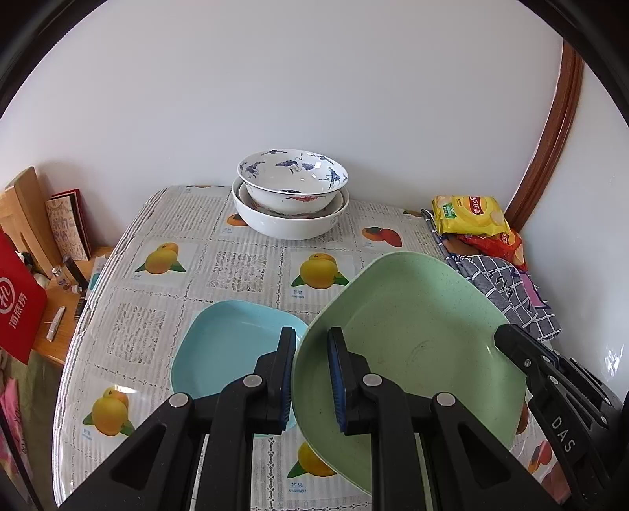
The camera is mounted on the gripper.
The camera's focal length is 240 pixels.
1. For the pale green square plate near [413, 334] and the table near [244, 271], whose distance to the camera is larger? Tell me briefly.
The table is further away.
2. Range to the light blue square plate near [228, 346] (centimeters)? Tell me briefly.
Looks like 25.6 cm.
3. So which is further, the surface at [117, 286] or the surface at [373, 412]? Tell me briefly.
Looks like the surface at [117, 286].
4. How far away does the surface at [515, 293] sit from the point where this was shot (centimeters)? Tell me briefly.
Around 36.6 cm.
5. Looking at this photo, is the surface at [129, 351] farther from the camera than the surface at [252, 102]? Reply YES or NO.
NO
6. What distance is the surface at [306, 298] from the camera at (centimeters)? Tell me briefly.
About 32.6 cm.
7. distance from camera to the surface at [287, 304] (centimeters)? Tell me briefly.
Around 31.6 cm.
